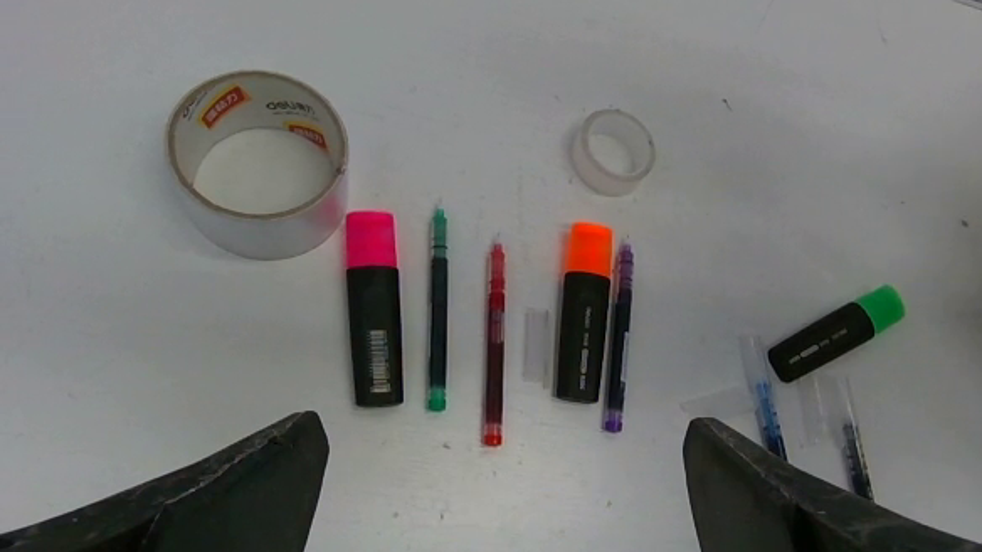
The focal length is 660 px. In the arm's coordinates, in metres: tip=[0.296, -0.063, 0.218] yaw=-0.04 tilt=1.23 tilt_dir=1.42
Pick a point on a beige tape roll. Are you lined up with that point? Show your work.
Beige tape roll: at (258, 167)
Spot straight below the gripper: (402, 513)
Error right in the picture ≈ -0.090 m
Error up in the picture ≈ 0.182 m
Picture right, in the arm's axes = (cos(yaw), sin(yaw)) = (cos(-0.04), sin(-0.04)) = (0.999, -0.040)
Picture up, in the arm's axes = (-sin(yaw), cos(yaw)) = (0.040, 0.999)
Move = error right · picture right + error up · picture up = -0.090 · (0.999, -0.040) + 0.182 · (0.040, 0.999) = (-0.083, 0.185) m
Goal = tip + move = (0.296, -0.063) + (-0.083, 0.185) = (0.213, 0.122) m
Length of the move = √((-0.083)² + 0.185²) = 0.203 m
Lined up (within 0.02 m)? 0.203 ≥ 0.02, so no
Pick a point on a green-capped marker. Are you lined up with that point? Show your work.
Green-capped marker: at (836, 334)
Spot straight below the gripper: (402, 513)
Error right in the picture ≈ 0.260 m
Error up in the picture ≈ 0.115 m
Picture right, in the arm's axes = (cos(yaw), sin(yaw)) = (cos(-0.04), sin(-0.04)) = (0.999, -0.040)
Picture up, in the arm's axes = (-sin(yaw), cos(yaw)) = (0.040, 0.999)
Move = error right · picture right + error up · picture up = 0.260 · (0.999, -0.040) + 0.115 · (0.040, 0.999) = (0.264, 0.104) m
Goal = tip + move = (0.296, -0.063) + (0.264, 0.104) = (0.560, 0.041) m
Length of the move = √(0.264² + 0.104²) = 0.284 m
Lined up (within 0.02 m)? 0.284 ≥ 0.02, so no
